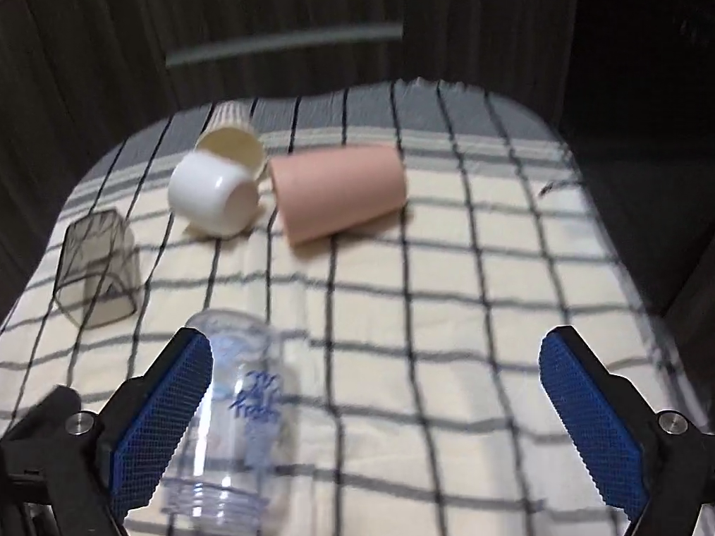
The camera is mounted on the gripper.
the pink cup at (327, 190) actual length: 10 cm
the pink cup at (327, 190) width: 6 cm
nearer item, the cloth at (437, 505) vs the white cup at (214, 190): the cloth
